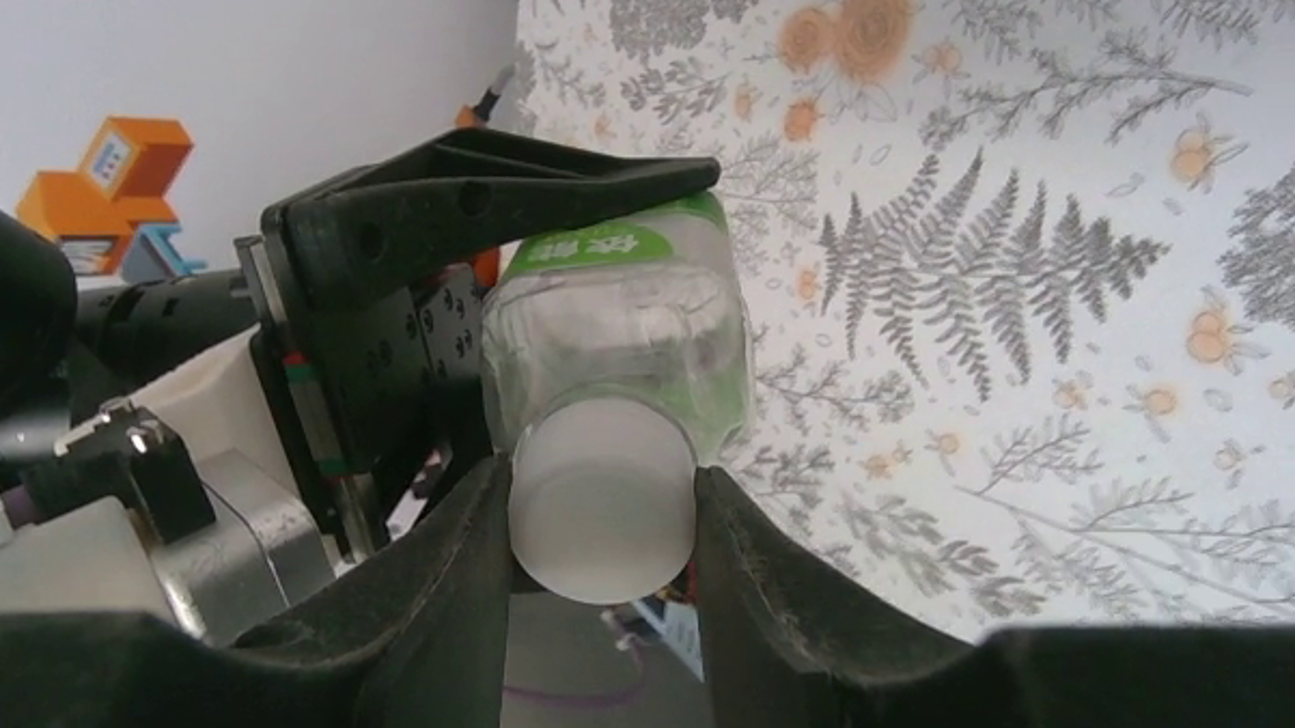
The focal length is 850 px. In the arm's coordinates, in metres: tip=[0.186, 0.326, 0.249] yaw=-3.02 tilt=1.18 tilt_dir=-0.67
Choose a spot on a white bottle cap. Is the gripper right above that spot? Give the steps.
White bottle cap: at (602, 513)
Where the gripper would land: (1244, 377)
Offset right in the image ≈ 0.010 m (measured in the arm's xy plane; from this camera angle, the point appears left of the landing spot)
Offset up in the image ≈ -0.002 m
Image right, in the arm's axes = (cos(yaw), sin(yaw)) = (cos(-3.02), sin(-3.02)) = (-0.993, -0.121)
Image up, in the arm's axes = (-sin(yaw), cos(yaw)) = (0.121, -0.993)
Move = offset right × image right + offset up × image up = 0.010 × (-0.993, -0.121) + (-0.002) × (0.121, -0.993) = (-0.010, 0.001) m
New position = tip + move = (0.186, 0.326) + (-0.010, 0.001) = (0.176, 0.327) m
Distance to move = √((-0.010)² + 0.001²) = 0.010 m
Lined up (within 0.02 m)? 0.010 < 0.02, so yes
